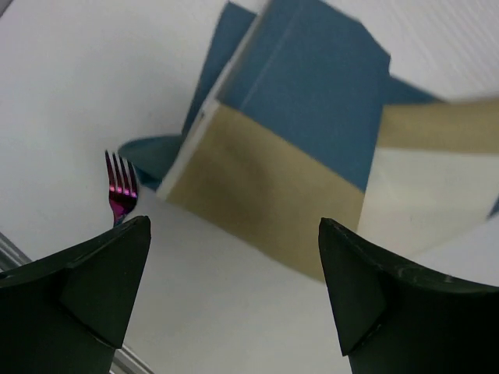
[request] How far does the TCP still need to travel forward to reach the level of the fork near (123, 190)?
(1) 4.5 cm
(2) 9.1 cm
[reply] (2) 9.1 cm
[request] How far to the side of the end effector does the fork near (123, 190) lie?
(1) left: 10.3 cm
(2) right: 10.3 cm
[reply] (1) left: 10.3 cm
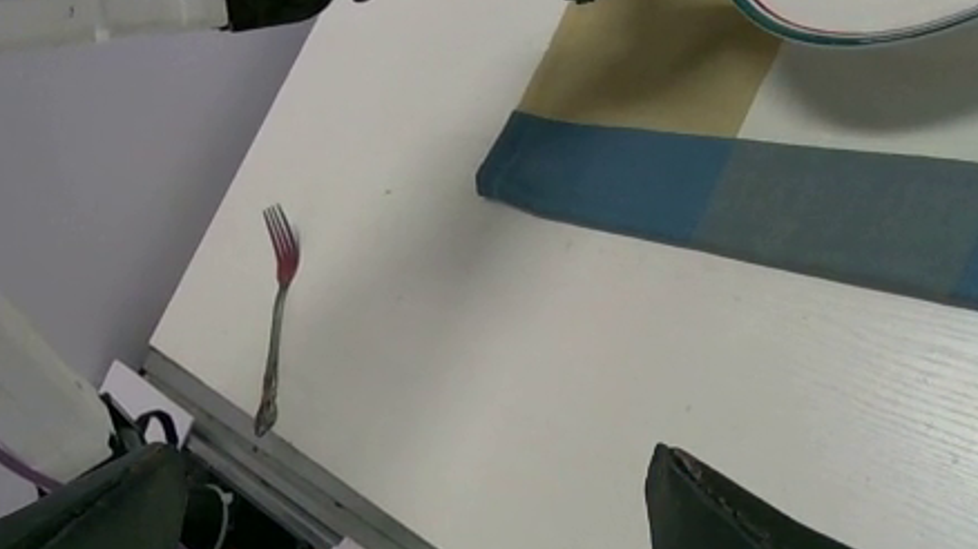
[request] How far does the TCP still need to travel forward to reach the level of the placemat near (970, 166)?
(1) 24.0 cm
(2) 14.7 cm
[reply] (1) 24.0 cm
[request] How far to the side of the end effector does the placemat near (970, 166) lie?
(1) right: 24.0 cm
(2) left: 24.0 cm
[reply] (1) right: 24.0 cm
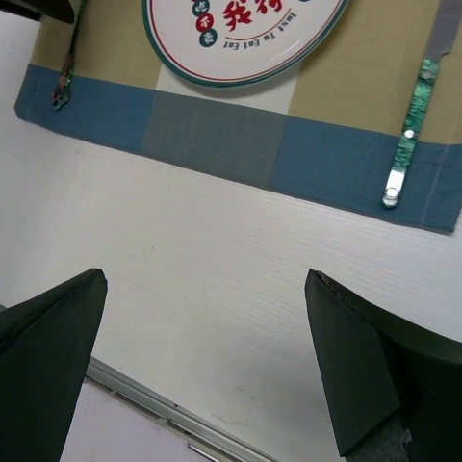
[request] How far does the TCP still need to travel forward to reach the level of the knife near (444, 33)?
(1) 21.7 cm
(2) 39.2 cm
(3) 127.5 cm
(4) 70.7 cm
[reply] (1) 21.7 cm
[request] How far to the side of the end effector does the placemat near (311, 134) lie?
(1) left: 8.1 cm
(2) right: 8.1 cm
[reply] (2) right: 8.1 cm
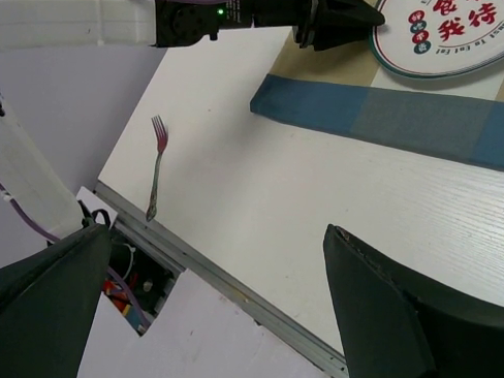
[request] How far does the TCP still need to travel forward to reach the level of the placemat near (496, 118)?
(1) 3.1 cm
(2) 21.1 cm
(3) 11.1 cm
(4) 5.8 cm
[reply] (2) 21.1 cm
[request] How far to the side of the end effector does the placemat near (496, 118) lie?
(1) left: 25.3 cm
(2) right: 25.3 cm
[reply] (2) right: 25.3 cm
